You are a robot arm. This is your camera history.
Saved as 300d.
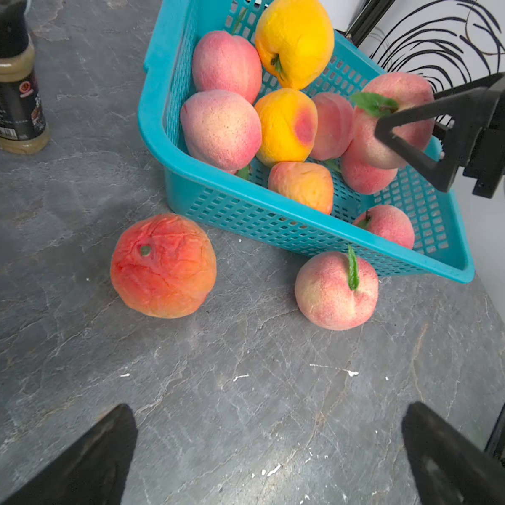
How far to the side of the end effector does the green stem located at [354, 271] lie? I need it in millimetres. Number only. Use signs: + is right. 79
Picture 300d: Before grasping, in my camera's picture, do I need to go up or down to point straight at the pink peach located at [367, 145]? up
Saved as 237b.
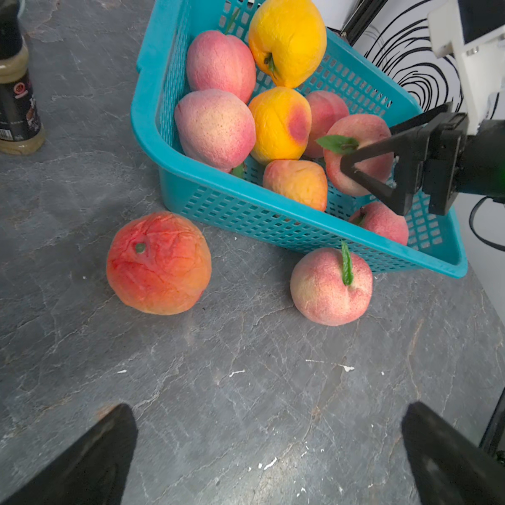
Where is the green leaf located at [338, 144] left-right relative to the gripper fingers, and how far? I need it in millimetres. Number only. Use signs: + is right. 71
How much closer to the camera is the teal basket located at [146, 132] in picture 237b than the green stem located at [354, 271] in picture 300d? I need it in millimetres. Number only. 96
